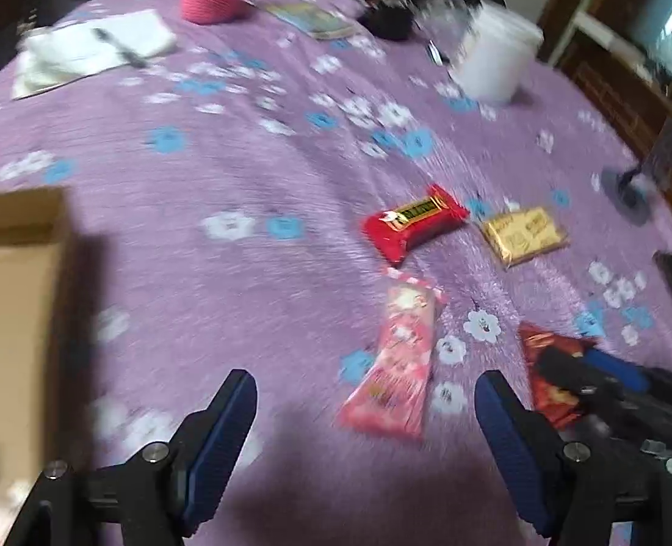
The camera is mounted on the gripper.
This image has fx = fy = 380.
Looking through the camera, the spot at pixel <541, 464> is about 7cm away.
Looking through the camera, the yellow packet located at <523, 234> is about 24cm away.
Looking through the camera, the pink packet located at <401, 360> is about 17cm away.
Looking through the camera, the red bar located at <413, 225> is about 21cm away.
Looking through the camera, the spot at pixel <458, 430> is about 17cm away.
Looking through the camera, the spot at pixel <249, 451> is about 14cm away.
